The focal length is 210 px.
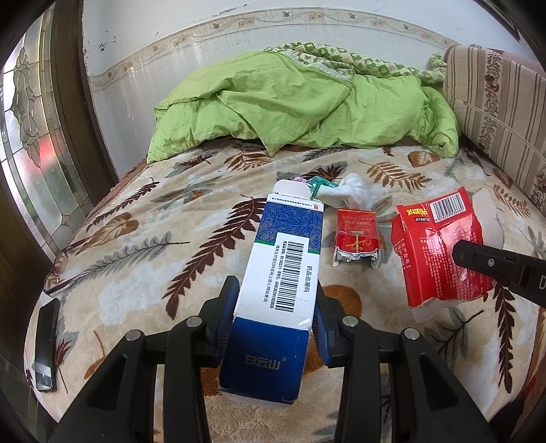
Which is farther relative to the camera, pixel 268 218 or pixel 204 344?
pixel 268 218

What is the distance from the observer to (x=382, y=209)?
297 millimetres

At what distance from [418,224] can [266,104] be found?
49.2 centimetres

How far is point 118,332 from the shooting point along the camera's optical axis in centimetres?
16.4

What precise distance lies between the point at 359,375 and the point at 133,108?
1.187 metres

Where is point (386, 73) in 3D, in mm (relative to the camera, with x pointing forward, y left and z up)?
(544, -430, 580)

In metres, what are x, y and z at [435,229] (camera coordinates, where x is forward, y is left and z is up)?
(0.124, -0.125, -0.002)

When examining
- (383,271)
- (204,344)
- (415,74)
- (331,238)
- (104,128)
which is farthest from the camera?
(104,128)

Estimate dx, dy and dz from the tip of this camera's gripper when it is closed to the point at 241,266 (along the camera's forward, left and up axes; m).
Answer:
(0.109, 0.036, -0.012)

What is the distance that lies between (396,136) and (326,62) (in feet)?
1.034

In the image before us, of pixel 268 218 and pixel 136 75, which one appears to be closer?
pixel 268 218

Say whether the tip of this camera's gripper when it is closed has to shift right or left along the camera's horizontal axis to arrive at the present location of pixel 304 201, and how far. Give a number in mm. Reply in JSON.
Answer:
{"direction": "right", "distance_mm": 19}

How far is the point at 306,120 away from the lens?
0.503 metres

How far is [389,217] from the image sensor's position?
28.0 centimetres

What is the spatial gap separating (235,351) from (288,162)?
0.447 m

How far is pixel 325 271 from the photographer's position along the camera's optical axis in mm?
222

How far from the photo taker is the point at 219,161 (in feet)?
1.703

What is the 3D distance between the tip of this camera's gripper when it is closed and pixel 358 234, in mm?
149

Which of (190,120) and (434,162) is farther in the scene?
(190,120)

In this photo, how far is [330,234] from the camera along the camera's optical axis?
269 millimetres

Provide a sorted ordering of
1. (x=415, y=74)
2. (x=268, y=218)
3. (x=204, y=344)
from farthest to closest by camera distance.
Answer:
(x=415, y=74)
(x=268, y=218)
(x=204, y=344)

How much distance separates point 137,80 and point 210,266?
3.409ft

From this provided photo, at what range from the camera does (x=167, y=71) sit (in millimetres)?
665

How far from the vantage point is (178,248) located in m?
0.274

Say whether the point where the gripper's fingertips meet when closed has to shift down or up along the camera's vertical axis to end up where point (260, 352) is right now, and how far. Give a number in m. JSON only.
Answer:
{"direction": "down", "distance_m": 0.017}

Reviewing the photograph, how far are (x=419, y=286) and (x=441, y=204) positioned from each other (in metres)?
0.073

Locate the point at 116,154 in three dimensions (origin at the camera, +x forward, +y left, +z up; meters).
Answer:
(0.837, 0.825, 0.385)
